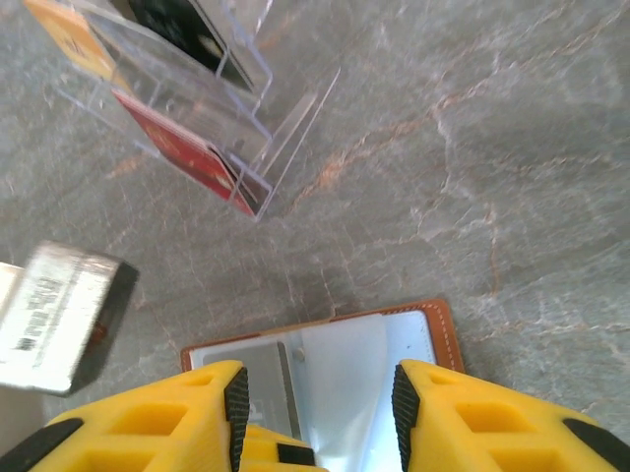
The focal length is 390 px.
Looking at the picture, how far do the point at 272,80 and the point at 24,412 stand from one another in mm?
318

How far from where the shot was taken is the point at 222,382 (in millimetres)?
77

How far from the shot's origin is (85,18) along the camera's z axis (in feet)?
0.652

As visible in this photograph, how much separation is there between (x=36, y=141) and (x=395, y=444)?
1.228ft

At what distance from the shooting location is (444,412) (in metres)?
0.065

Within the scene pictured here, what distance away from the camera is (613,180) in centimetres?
15.6

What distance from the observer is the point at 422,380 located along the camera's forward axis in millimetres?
78

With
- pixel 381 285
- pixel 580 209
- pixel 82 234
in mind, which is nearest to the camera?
pixel 580 209

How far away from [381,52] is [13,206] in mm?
344

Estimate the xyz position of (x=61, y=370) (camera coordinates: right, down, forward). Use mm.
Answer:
(-71, 38, 106)

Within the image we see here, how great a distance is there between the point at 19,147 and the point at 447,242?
1.258 ft

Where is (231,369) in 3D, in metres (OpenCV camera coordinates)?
(-0.019, 0.029, 0.083)

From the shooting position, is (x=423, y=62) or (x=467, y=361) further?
(x=423, y=62)

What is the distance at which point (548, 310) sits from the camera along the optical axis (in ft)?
0.525

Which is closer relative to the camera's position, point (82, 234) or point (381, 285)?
point (381, 285)

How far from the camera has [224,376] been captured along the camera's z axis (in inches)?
3.14

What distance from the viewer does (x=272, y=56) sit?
9.33 inches

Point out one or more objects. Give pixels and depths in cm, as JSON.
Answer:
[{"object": "red card", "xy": [182, 151], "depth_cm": 21.6}, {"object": "black card", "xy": [178, 24], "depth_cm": 15.7}, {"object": "grey card-shaped rectangle", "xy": [261, 378], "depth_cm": 20.3}, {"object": "orange card", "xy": [64, 29], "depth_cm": 22.7}]
